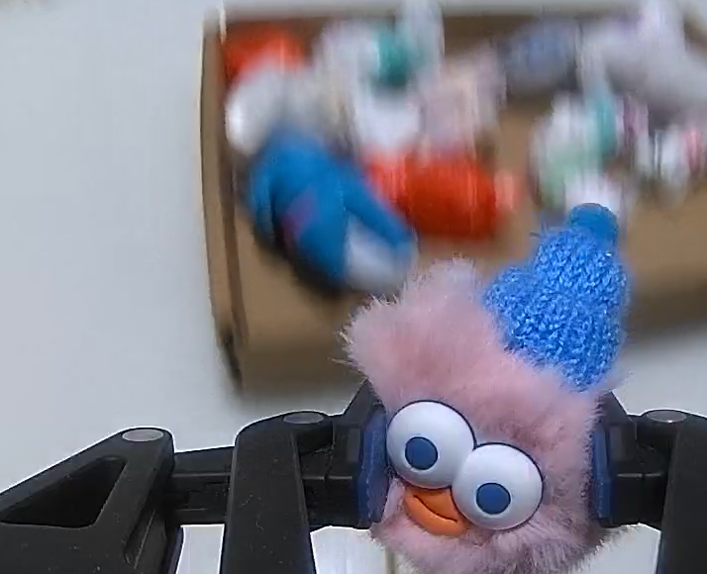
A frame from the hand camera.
does the pink fuzzy bird toy @ [473, 418] sit further than 20 cm away from the lens
no
I need to know which is nearer the camera, the surface at [110, 366] or the surface at [489, 434].
the surface at [489, 434]
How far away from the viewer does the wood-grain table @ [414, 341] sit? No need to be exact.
The camera can't see the wood-grain table from here.
